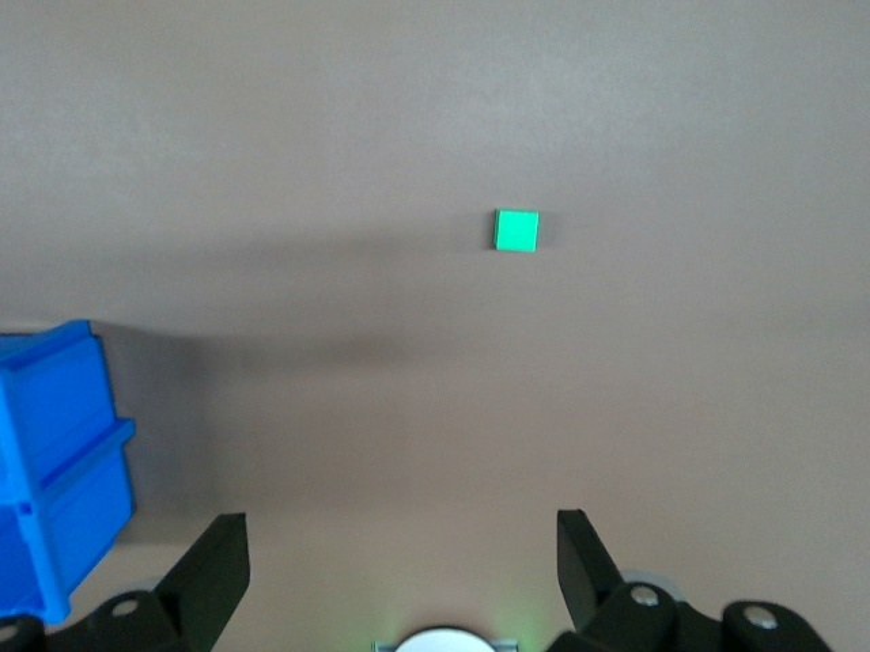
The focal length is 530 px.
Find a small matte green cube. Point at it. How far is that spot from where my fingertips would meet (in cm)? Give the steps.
Where the fingertips would meet: pixel (403, 519), depth ≈ 16.4 cm
Small matte green cube: pixel (514, 224), depth ≈ 48.1 cm
Ahead = object depth − fingertip depth = 48.1 − 16.4 = 31.7 cm
Right of the fingertips ≈ 8.0 cm
Down from the fingertips ≈ -15.4 cm
Distance = √(ahead² + right² + down²) = √(31.7² + 8.0² + (-15.4)²) = 36.1 cm
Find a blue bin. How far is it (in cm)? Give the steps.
Location: (64, 485)
Edges: (67, 323), (67, 614)
Size in pixels = 614 − 323 = 291 px
Real size ≈ 27.4 cm
Depth = focal length × real size / size in pixels = 530 × 27.4 / 291 = 49.9 cm
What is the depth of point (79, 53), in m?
0.473
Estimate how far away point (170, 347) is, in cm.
55.7
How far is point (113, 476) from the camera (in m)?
0.570
